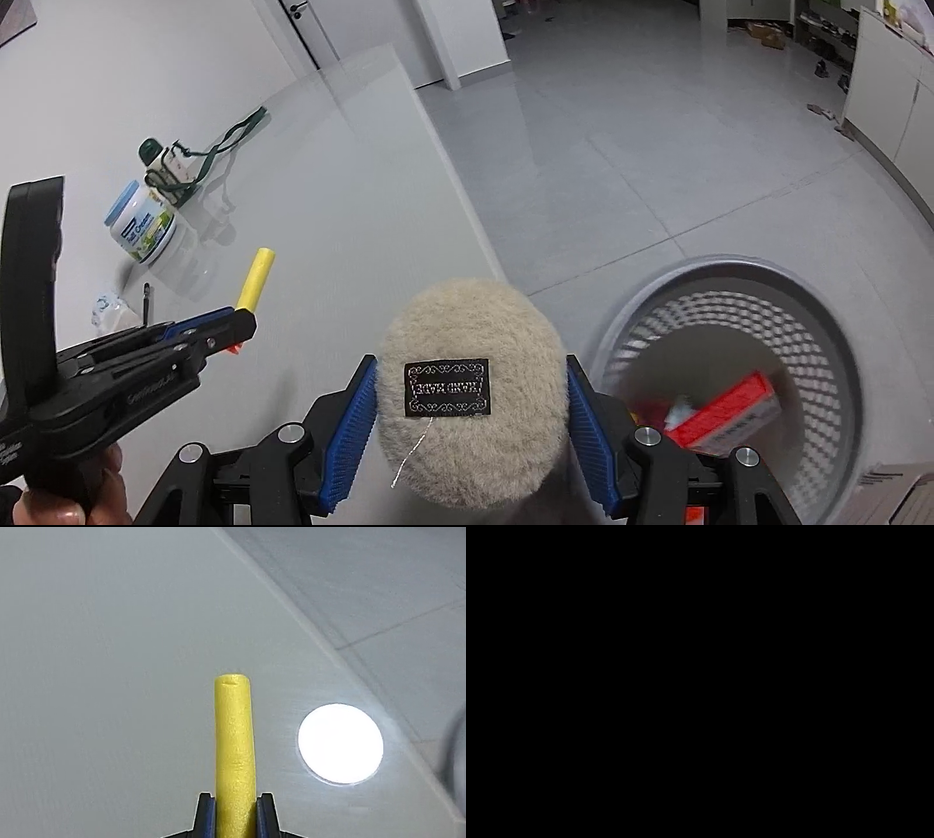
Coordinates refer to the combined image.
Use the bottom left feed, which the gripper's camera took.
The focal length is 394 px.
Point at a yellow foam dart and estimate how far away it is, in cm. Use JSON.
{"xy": [233, 752], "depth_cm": 12.7}
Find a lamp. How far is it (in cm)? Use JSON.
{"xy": [339, 744], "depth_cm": 25.5}
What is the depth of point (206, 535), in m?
0.361
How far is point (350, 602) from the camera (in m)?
1.390
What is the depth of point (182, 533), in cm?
36.3
